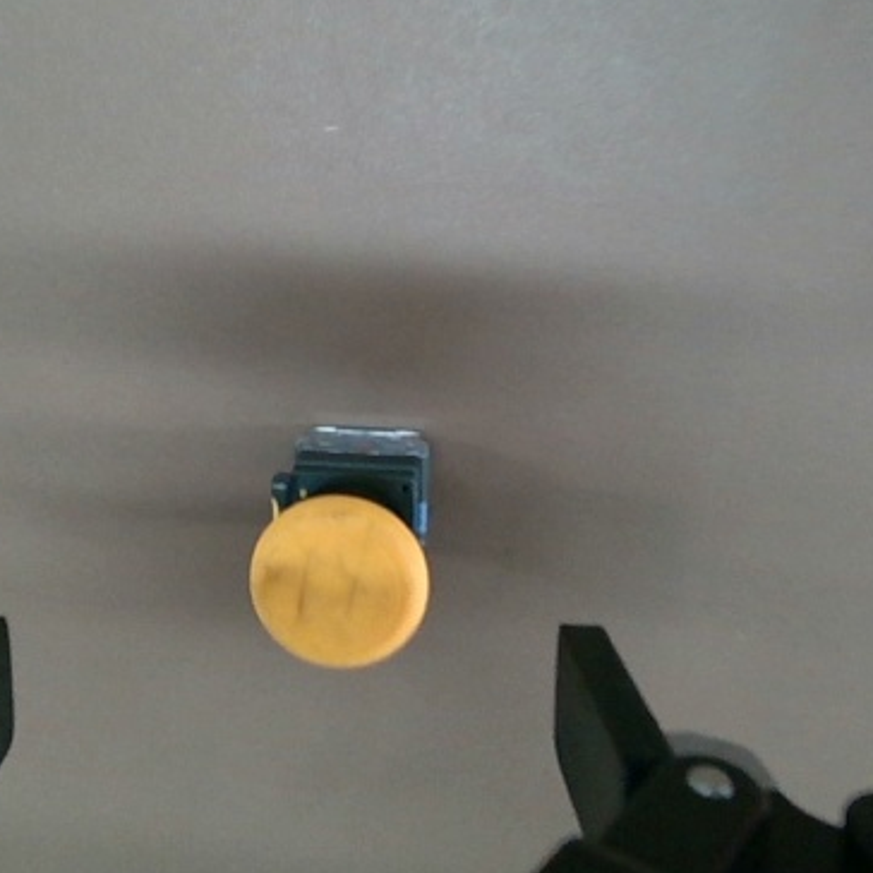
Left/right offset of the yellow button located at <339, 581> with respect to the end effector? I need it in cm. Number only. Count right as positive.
+0.8
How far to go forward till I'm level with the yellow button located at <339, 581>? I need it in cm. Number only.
3.5
